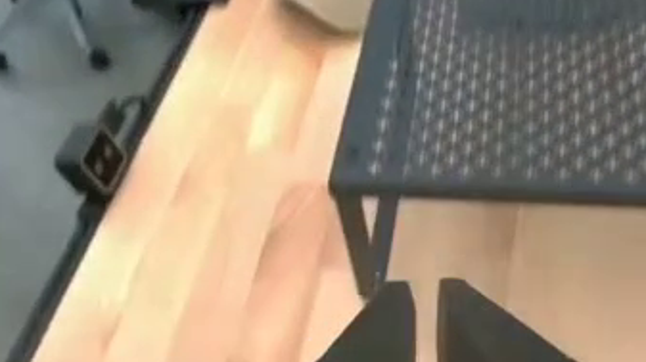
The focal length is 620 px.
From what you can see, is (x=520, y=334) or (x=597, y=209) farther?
(x=597, y=209)

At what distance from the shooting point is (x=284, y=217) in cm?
49.3

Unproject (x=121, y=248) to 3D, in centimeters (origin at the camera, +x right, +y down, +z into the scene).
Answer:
(-16.0, 5.4, 50.9)

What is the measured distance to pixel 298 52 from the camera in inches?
24.20

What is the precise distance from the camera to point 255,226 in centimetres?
49.2

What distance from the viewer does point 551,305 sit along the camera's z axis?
0.399m

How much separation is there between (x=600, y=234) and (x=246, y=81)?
349 mm

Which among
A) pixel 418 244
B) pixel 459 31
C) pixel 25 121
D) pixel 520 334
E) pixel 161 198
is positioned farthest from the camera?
pixel 25 121

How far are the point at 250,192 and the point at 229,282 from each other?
84 millimetres

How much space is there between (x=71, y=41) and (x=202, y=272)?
1.900m

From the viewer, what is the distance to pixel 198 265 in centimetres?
48.2

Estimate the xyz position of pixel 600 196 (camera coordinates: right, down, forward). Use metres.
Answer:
(0.134, 0.007, 0.290)

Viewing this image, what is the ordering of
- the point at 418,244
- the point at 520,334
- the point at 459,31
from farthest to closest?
1. the point at 418,244
2. the point at 459,31
3. the point at 520,334

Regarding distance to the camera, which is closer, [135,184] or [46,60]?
[135,184]

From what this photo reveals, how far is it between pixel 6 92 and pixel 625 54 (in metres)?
2.073

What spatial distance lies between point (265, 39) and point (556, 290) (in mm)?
384

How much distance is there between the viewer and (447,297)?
0.321ft

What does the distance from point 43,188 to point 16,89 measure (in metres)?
0.486

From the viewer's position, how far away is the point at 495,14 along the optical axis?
1.251 ft

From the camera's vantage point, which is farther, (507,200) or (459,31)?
(459,31)

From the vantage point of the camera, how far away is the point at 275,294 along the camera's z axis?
45.0 centimetres

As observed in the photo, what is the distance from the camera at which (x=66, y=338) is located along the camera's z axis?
1.531ft

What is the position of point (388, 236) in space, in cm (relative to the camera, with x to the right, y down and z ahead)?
(4.9, 4.1, 45.9)
